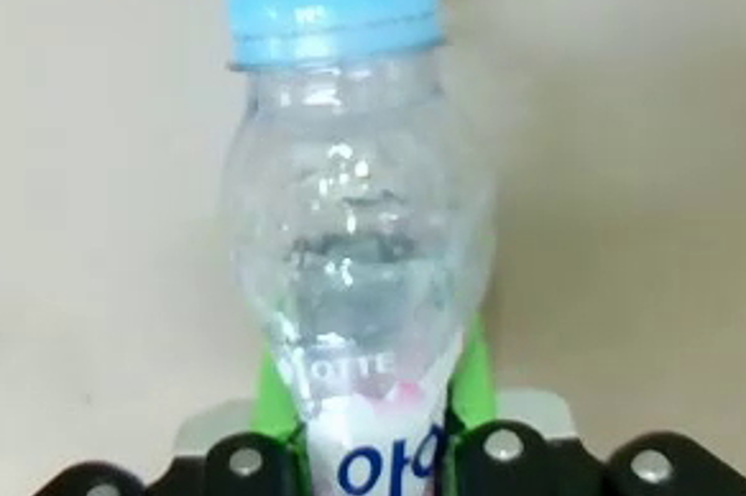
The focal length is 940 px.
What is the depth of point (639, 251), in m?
0.171
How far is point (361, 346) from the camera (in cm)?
11.2
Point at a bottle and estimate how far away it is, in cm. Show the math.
Position in the image: (356, 182)
Endpoints: (239, 282), (492, 246)
Apparent span = sqrt((492 - 239)**2 + (282 - 246)**2) = 256 px
Real span ~ 3.3 cm
Distance from the camera = focal length * real span / apparent span = 940 * 3.3 / 256 = 12.1 cm
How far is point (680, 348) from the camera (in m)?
0.172
